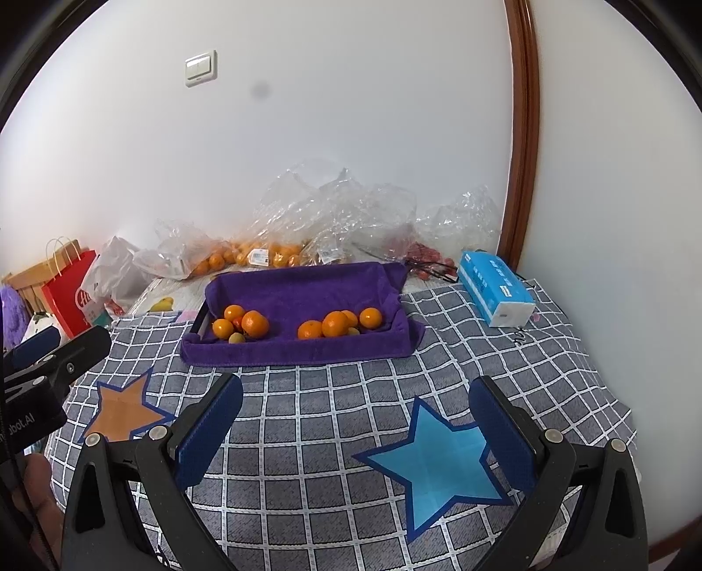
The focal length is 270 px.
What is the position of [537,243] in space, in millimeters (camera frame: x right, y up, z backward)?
(463, 142, -568)

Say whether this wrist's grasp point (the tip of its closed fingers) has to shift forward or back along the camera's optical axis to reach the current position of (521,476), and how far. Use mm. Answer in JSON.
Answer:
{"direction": "back", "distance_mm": 72}

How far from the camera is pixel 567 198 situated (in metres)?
0.428

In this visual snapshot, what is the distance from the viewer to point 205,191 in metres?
0.568

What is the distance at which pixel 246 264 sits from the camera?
1.962 feet

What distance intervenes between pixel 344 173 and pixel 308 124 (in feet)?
0.480

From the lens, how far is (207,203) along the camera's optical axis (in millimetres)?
586

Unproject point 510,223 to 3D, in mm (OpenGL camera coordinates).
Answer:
(420, 205, -628)

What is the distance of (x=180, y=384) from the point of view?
1.031 ft

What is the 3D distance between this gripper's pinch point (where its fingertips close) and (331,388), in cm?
21.9

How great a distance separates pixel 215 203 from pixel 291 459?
2.004 feet

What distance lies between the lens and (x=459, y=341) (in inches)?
15.14

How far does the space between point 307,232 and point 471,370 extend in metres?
0.439

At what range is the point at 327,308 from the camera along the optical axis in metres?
0.458

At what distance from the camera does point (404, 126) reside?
52.3cm

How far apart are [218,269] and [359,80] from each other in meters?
0.547

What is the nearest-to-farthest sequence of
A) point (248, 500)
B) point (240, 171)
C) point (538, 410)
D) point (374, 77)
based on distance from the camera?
1. point (248, 500)
2. point (538, 410)
3. point (374, 77)
4. point (240, 171)

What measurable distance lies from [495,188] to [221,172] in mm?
701

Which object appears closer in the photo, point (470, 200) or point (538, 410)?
point (538, 410)

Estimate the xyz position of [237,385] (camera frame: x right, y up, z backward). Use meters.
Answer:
(-0.048, -0.035, -0.099)

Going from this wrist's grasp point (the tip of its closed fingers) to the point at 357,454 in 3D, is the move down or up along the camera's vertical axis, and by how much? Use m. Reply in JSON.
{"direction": "down", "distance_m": 0.126}

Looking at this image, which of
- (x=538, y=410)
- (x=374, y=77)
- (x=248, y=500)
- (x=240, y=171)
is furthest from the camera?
(x=240, y=171)

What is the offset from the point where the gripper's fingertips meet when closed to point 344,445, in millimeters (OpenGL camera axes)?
(-14, -120, -132)

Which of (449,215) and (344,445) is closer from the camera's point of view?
(344,445)

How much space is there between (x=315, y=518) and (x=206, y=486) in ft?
0.403

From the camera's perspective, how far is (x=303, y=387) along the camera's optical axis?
1.095 ft

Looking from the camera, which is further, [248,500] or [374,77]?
[374,77]
